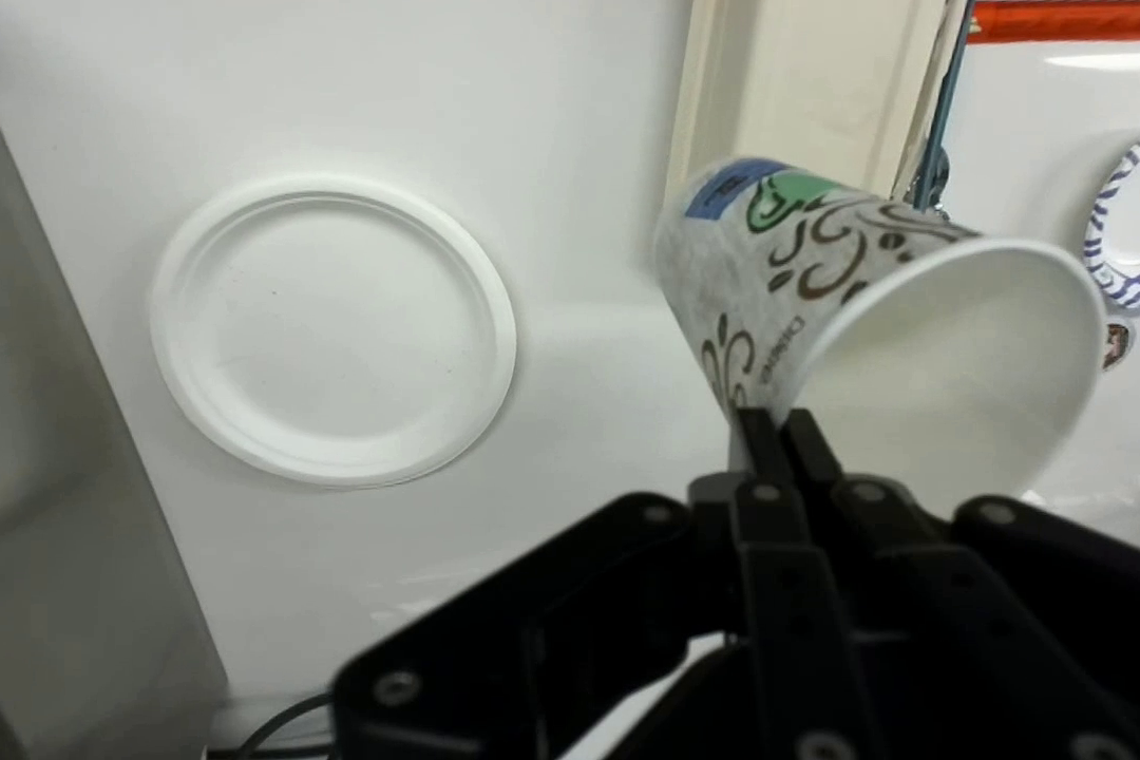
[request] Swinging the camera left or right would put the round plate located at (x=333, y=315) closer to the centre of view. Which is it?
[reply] left
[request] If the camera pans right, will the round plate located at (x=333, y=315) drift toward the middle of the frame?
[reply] no
